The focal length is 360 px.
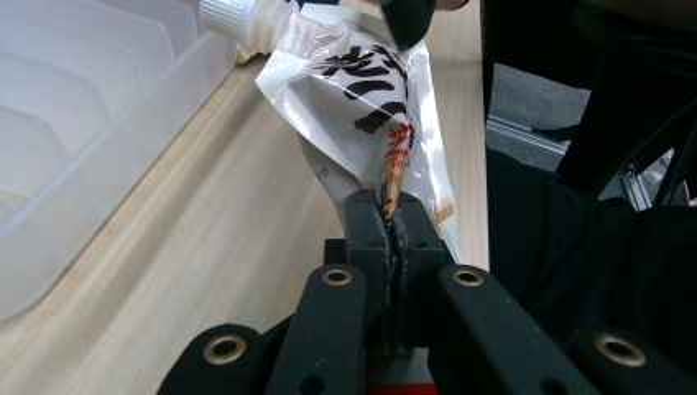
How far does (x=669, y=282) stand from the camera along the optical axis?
0.249 m

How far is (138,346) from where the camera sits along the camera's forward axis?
144 mm

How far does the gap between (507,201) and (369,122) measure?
0.875 feet

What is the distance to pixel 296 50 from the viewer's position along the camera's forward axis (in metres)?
0.119

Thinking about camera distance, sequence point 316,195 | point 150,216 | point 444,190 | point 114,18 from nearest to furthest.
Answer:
point 444,190, point 150,216, point 316,195, point 114,18

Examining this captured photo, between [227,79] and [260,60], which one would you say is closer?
[227,79]

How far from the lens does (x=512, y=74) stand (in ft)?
5.482

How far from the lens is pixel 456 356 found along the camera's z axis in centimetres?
6.5

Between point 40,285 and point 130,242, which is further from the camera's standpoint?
point 130,242

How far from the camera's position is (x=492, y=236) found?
1.037 feet

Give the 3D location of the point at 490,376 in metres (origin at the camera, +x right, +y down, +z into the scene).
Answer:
(0.021, 0.026, 0.051)

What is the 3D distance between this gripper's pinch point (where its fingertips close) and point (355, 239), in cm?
3.1

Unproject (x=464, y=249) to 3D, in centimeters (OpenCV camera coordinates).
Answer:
(6.6, 2.9, 20.2)

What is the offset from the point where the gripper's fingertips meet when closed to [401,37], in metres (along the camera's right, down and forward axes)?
(0.010, -0.068, 0.020)

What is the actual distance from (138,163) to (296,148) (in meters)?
0.088

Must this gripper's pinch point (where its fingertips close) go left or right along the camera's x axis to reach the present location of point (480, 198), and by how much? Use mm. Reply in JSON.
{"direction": "right", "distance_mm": 76}

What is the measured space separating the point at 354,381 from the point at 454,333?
2.6cm

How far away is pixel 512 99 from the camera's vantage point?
1.541 metres

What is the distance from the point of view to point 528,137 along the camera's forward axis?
1370mm

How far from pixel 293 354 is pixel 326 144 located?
0.076m

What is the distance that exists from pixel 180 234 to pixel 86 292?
4.4 cm

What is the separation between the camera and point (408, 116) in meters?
0.113

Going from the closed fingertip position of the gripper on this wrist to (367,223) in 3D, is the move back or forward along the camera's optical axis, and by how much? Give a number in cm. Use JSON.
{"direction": "back", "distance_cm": 2.3}

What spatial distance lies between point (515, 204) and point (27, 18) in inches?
15.80

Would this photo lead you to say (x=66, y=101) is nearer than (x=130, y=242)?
No

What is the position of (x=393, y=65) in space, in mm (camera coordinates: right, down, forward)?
(15, -46, 123)

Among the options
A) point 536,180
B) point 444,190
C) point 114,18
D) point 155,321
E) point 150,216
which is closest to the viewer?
point 444,190
